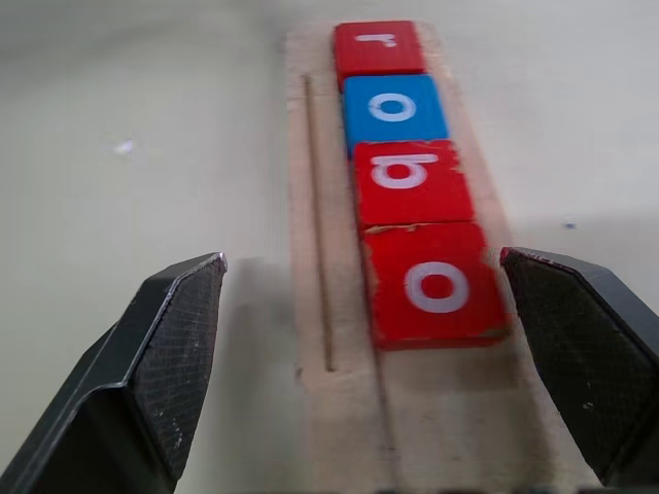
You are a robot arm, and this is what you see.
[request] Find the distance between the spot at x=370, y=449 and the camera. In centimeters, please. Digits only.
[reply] 8.6
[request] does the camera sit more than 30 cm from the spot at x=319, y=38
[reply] No.
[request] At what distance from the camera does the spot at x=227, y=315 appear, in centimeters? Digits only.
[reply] 10.6
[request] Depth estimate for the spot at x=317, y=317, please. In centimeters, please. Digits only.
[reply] 10.1
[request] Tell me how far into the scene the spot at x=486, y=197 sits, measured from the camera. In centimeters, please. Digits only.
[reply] 12.2
